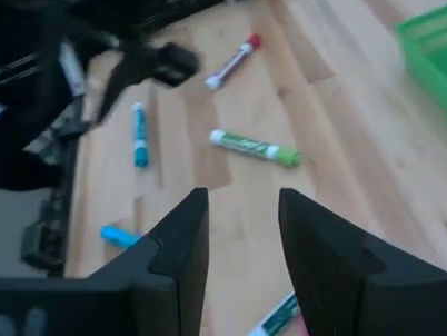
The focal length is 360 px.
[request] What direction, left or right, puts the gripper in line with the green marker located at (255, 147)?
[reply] Right
